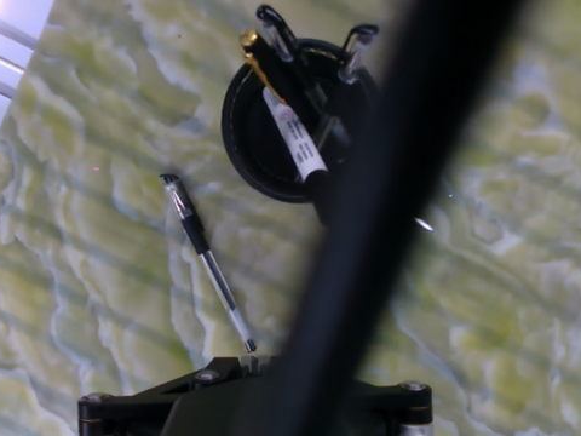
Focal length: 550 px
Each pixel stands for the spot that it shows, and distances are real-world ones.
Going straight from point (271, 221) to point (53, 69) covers 19 cm.
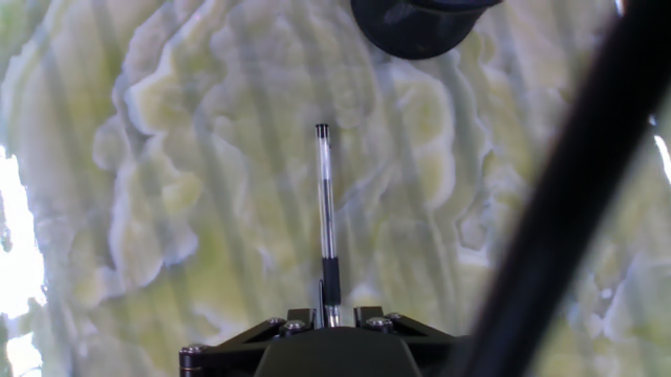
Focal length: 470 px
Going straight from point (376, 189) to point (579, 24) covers 16 cm.
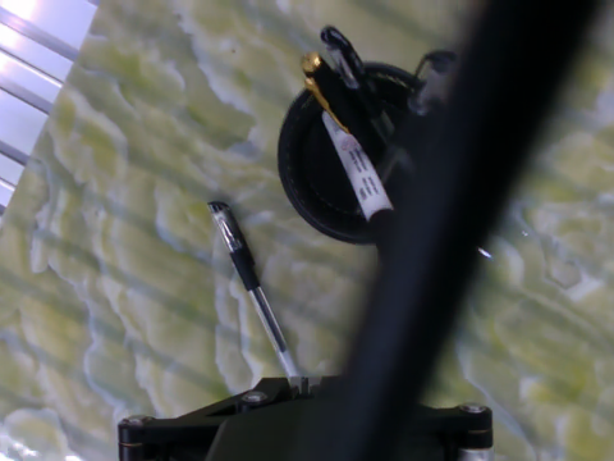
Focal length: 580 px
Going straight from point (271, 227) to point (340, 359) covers 10 cm.
